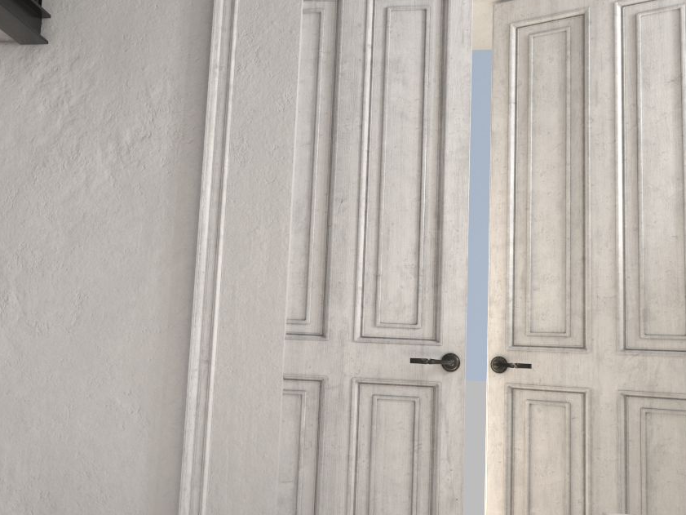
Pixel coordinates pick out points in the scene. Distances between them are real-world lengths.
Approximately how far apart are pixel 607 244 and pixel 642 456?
919 millimetres

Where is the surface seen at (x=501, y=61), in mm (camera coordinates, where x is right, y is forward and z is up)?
(789, 3649, 978)

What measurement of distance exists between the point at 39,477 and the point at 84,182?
4.49 ft

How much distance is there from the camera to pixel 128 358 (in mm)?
3252

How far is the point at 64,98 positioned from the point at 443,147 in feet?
6.04

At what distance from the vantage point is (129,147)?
11.1ft

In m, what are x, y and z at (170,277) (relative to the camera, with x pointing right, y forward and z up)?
(-0.79, 3.28, -0.09)

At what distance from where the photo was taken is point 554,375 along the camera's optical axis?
330 cm

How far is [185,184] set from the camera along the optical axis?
10.9 ft

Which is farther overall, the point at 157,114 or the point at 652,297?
the point at 157,114

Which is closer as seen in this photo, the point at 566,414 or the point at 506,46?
the point at 566,414

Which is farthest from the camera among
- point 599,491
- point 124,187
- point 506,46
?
point 506,46

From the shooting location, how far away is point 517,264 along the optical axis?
137 inches

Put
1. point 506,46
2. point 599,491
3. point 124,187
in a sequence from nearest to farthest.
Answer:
point 599,491 → point 124,187 → point 506,46

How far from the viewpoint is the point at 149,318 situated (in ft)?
10.7

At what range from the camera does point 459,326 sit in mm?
3114

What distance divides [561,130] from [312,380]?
1.66 m

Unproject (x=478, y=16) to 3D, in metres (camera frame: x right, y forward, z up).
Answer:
(0.72, 3.90, 1.29)

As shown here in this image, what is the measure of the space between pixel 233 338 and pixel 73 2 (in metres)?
1.86

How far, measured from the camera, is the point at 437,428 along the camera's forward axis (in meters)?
3.06

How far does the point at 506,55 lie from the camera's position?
3.64 metres

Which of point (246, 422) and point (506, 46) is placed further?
point (506, 46)

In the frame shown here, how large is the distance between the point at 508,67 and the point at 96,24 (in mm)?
2040
